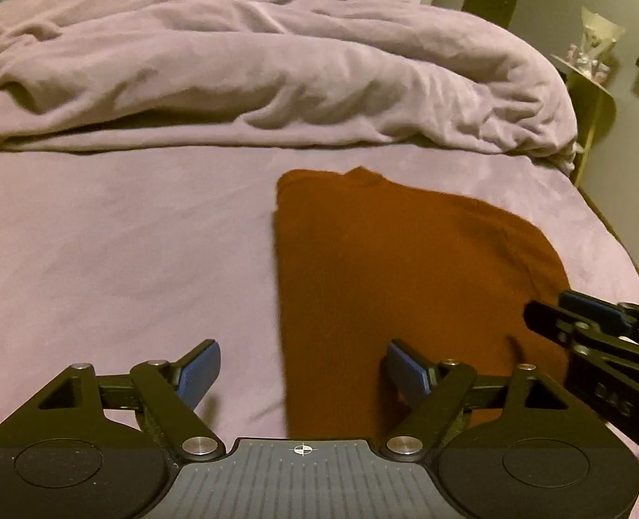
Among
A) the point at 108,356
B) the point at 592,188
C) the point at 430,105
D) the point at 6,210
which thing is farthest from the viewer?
the point at 592,188

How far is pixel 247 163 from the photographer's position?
352 millimetres

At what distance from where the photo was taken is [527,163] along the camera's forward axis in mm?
494

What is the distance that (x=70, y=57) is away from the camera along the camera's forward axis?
0.30 m

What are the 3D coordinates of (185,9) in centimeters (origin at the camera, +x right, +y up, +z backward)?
(-20.8, 40.2, -41.9)

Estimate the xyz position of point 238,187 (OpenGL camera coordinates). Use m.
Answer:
(-0.078, 0.070, -0.323)

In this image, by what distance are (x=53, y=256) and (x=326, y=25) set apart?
0.49 meters

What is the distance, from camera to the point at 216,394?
0.19 meters

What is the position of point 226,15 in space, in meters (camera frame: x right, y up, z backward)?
(-0.143, 0.390, -0.438)

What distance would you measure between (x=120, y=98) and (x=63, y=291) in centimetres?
24.5

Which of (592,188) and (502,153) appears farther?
(592,188)

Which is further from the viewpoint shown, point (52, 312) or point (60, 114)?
point (60, 114)

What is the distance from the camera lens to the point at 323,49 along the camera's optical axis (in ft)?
1.26

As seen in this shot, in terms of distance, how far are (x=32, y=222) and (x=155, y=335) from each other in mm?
189

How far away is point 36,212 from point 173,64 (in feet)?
0.74

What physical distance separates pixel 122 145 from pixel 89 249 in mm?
162

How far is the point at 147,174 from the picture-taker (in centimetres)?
31.6

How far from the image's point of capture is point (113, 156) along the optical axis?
33.2cm

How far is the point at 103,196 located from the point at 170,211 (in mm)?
80

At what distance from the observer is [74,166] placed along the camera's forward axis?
0.31 meters

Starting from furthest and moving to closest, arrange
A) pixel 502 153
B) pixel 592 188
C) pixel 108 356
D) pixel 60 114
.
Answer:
1. pixel 592 188
2. pixel 502 153
3. pixel 60 114
4. pixel 108 356

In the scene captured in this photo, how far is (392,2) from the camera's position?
0.51m

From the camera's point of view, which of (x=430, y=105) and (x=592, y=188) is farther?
(x=592, y=188)
